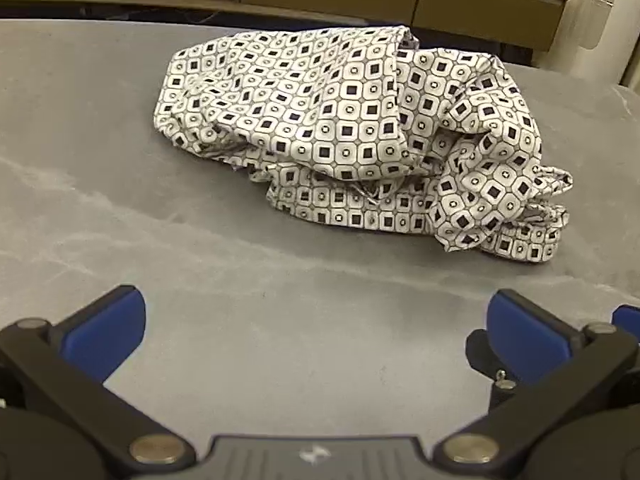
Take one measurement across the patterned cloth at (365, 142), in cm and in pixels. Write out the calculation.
True size ≈ 13.4 cm
Edge pixels: (348, 226), (389, 26)
Size in pixels = √((389 - 348)² + (226 - 26)²) = 204 px
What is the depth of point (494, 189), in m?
0.298
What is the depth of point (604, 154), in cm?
55.8
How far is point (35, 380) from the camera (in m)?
0.073
